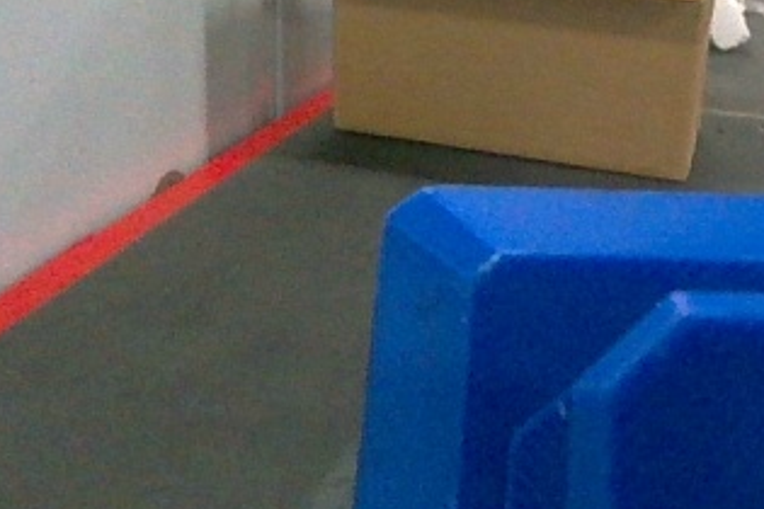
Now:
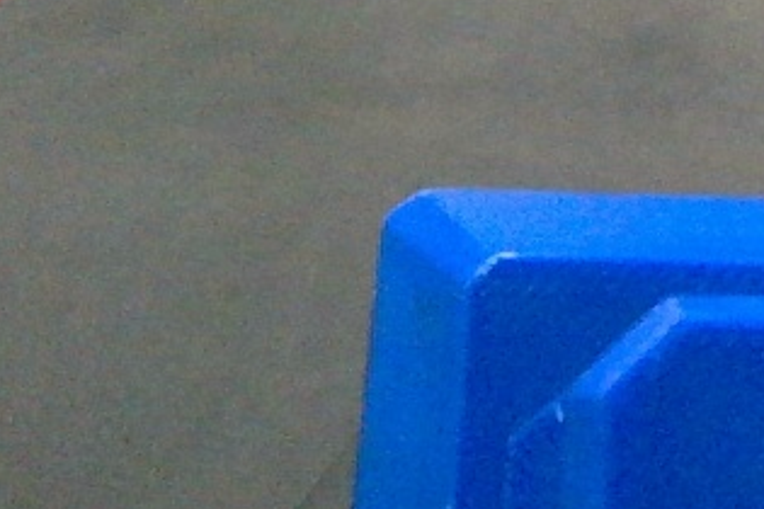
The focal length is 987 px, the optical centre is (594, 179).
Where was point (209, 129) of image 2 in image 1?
[256, 449]
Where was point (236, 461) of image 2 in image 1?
out of view
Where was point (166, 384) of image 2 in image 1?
out of view
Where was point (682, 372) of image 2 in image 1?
on the gripper
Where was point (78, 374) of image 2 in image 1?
out of view
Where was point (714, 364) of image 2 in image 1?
on the gripper
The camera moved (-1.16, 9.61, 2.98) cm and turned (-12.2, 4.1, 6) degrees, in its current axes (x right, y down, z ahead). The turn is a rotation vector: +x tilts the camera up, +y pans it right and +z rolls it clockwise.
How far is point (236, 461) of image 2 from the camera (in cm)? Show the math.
Same point in image 1: out of view, so can't triangulate
Depth ≈ 39.1 cm
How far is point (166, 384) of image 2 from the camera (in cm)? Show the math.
Same point in image 1: out of view, so can't triangulate
Depth ≈ 42.6 cm
